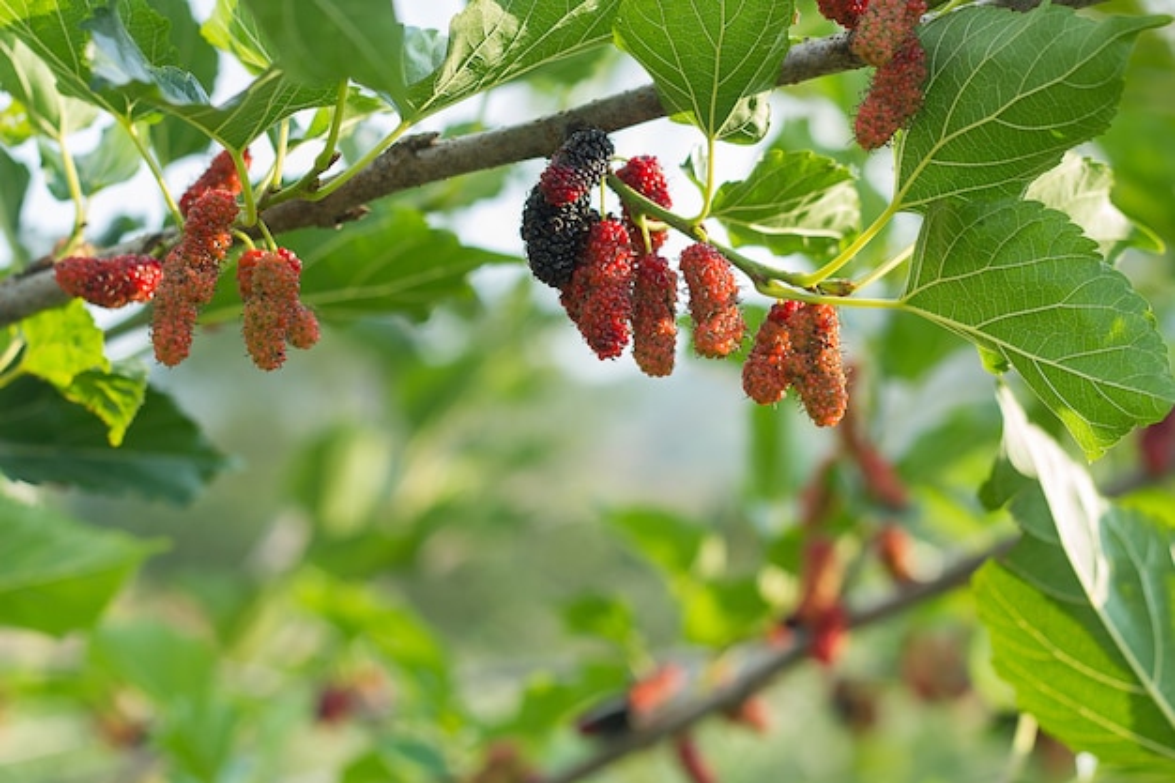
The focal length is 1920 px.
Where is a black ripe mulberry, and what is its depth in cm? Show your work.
Pixel: (554, 237)
Edges: (552, 284), (556, 207)
Apparent size = √((556 − 552)² + (284 − 207)²) = 77 px
Physical size ≈ 1.3 cm
Distance from the camera = focal length × physical size ÷ apparent size = 1920 × 1.3 ÷ 77 = 32.4 cm
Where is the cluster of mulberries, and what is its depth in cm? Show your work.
Pixel: (646, 284)
Edges: (530, 194), (845, 404)
Apparent size = √((845 − 530)² + (404 − 194)²) = 379 px
Physical size ≈ 6.4 cm
Distance from the camera = focal length × physical size ÷ apparent size = 1920 × 6.4 ÷ 379 = 32.4 cm
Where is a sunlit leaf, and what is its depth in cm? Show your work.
Pixel: (791, 203)
Edges: (712, 209), (858, 199)
Apparent size = √((858 − 712)² + (209 − 199)²) = 146 px
Physical size ≈ 2.8 cm
Distance from the camera = focal length × physical size ÷ apparent size = 1920 × 2.8 ÷ 146 = 36.8 cm
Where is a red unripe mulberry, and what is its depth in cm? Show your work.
Pixel: (192, 275)
Edges: (160, 361), (222, 190)
Apparent size = √((222 − 160)² + (361 − 190)²) = 182 px
Physical size ≈ 3.0 cm
Distance from the camera = focal length × physical size ÷ apparent size = 1920 × 3.0 ÷ 182 = 31.6 cm
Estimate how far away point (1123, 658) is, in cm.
40.6
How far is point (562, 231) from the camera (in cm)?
32.4
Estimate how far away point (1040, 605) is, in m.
0.407
